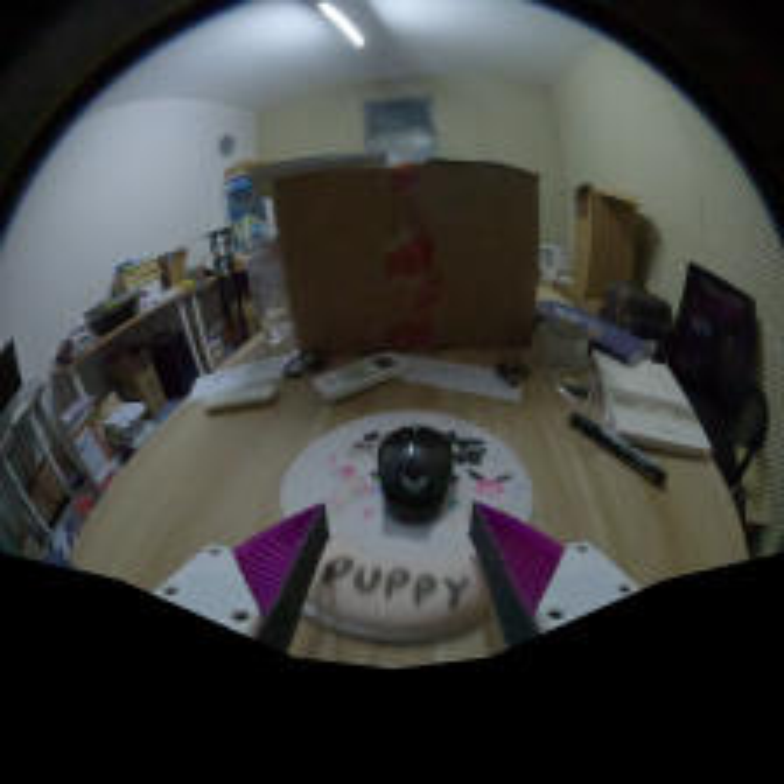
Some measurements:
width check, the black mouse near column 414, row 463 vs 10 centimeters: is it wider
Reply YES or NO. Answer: NO.
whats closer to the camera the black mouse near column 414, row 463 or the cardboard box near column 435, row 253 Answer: The black mouse.
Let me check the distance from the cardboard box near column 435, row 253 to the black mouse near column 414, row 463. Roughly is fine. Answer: About 33 centimeters.
